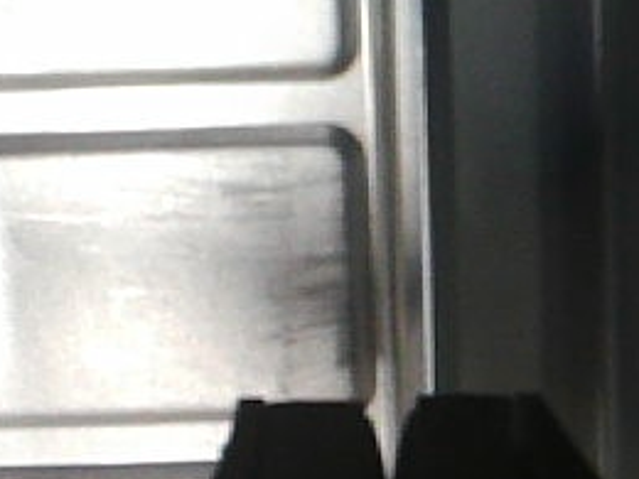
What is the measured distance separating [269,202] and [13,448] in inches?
1.83

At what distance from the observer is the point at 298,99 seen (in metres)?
0.162

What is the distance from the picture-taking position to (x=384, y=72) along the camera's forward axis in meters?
0.164

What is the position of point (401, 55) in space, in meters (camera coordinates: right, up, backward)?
(0.011, 0.025, -0.162)

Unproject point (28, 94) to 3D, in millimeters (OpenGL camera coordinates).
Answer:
(-35, 18, -149)

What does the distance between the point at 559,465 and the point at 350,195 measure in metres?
0.079

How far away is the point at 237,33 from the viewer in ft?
0.494

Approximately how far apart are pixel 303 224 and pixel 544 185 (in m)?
0.038

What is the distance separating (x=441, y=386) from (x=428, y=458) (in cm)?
8.6

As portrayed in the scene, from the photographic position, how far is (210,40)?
0.149 metres

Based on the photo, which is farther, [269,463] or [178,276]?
[178,276]

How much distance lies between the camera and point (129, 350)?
0.168 meters

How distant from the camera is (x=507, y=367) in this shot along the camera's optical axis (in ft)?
0.615

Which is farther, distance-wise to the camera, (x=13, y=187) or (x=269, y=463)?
(x=13, y=187)

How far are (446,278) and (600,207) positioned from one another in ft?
0.085

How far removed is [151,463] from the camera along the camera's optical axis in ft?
0.588

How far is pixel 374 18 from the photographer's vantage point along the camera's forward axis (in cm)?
16.1

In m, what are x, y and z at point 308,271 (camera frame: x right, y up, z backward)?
(-0.002, -0.004, -0.174)

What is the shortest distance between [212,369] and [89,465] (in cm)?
2.1

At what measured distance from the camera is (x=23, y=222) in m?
0.155

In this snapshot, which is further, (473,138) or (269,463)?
(473,138)
